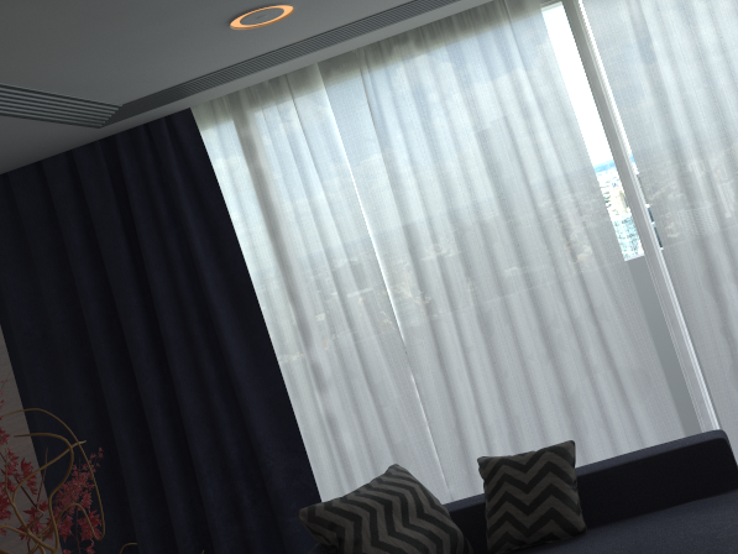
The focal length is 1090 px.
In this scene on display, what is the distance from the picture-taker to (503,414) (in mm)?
5103

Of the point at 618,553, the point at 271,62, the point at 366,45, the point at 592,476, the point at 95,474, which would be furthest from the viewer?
the point at 95,474

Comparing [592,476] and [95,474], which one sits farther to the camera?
[95,474]

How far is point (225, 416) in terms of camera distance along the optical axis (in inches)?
212

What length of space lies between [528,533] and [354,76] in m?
2.27

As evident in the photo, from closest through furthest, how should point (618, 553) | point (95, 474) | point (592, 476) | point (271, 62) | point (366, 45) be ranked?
1. point (618, 553)
2. point (592, 476)
3. point (271, 62)
4. point (366, 45)
5. point (95, 474)

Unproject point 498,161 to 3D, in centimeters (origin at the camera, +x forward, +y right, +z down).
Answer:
(503, 60, -54)

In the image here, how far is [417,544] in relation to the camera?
167 inches

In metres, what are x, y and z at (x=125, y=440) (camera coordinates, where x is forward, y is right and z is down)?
(5.48, -1.16, 0.78)

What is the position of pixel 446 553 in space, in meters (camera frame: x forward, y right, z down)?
(4.32, 0.30, 1.05)

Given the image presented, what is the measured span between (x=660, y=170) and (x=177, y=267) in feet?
7.69

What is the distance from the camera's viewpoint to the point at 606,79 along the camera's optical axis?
16.6ft

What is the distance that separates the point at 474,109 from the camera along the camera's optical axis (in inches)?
197

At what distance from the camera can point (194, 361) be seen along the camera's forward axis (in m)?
5.42

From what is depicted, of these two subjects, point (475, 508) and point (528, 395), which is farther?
point (528, 395)

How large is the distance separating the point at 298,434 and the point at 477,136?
5.40ft

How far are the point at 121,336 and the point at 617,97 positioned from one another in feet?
8.79

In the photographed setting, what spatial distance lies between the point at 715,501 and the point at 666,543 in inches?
16.2

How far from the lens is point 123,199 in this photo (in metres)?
5.51

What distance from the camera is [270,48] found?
460cm

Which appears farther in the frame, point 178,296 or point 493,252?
point 178,296

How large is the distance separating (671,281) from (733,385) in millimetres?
557

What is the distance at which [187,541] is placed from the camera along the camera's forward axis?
5436 mm
